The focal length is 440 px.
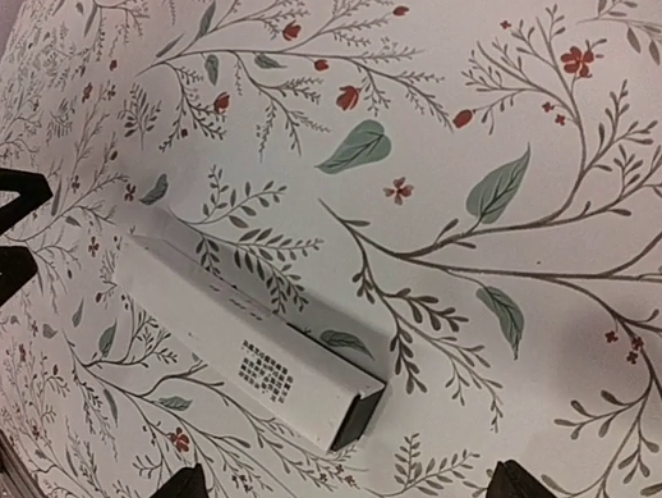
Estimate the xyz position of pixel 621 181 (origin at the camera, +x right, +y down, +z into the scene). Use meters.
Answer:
(0.100, -0.024, 0.126)

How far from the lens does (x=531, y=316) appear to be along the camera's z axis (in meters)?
0.139

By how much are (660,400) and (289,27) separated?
0.752 ft

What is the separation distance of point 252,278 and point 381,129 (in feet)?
0.289

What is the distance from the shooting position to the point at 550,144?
0.140 metres

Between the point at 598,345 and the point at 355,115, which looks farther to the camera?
the point at 355,115

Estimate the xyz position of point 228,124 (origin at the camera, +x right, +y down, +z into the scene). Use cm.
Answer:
(-5.3, -6.5, 21.7)

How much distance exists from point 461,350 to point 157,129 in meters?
0.213

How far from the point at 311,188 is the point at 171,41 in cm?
16.0

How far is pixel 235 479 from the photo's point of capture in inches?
7.78

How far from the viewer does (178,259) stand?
211 mm

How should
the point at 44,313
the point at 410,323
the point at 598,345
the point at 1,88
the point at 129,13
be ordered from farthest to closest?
the point at 1,88
the point at 44,313
the point at 129,13
the point at 410,323
the point at 598,345

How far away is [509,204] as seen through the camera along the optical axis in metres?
0.146

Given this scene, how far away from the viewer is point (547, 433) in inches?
5.16

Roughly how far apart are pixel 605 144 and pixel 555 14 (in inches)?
2.24

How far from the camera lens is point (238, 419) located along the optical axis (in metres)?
0.199

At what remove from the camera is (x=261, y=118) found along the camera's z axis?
0.675 feet

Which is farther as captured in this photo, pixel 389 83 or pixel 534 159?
pixel 389 83

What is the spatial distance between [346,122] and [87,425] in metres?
0.278

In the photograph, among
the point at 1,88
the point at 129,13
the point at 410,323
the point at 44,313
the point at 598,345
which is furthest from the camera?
the point at 1,88

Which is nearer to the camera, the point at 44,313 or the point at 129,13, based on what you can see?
the point at 129,13

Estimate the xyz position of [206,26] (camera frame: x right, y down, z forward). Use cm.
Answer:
(-7.6, -13.6, 23.7)

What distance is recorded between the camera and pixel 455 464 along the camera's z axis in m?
0.146
